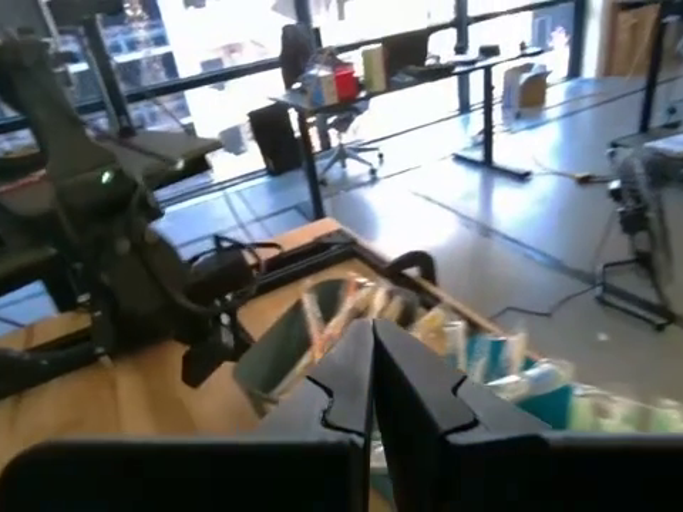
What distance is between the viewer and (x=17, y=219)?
97.4cm

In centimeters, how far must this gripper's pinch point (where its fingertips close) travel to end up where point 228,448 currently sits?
7.7

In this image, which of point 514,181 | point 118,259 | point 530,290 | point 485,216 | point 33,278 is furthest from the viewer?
point 514,181

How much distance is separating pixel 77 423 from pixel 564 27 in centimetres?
571.6

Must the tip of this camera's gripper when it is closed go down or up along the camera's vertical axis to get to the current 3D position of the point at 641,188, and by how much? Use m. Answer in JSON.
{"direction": "up", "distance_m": 0.268}

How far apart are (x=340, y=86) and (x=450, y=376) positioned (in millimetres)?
2378

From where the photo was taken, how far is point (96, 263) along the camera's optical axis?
39.8 cm

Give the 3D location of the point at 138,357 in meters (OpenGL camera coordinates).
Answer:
(-0.285, -0.143, -0.639)

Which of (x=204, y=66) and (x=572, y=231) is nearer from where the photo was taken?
(x=572, y=231)

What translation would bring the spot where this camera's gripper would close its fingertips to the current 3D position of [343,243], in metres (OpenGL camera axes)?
(-0.005, 0.040, -0.695)

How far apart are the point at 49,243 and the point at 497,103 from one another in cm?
447.9

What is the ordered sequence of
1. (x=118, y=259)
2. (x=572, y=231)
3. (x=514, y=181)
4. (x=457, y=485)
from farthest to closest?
1. (x=514, y=181)
2. (x=572, y=231)
3. (x=118, y=259)
4. (x=457, y=485)

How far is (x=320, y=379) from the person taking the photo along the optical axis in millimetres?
73

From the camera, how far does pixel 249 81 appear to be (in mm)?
3539

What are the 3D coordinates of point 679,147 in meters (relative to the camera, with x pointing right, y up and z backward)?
(2.007, 0.647, -2.735)

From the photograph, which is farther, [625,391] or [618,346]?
[618,346]

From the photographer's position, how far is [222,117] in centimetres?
355.2

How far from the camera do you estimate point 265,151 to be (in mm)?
3468

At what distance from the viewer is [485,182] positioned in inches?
123.50

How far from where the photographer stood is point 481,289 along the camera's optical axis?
83.00 inches

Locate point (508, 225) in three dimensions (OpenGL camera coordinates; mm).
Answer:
(933, 172, -2579)

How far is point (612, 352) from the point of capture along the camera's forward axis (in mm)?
1652

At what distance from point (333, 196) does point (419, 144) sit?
1073 mm

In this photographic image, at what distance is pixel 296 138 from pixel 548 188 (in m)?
1.81

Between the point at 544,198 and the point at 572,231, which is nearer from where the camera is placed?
the point at 572,231

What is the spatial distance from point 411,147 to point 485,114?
843 mm

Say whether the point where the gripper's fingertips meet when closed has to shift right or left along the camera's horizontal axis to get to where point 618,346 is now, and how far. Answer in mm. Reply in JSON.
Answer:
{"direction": "right", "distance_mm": 992}
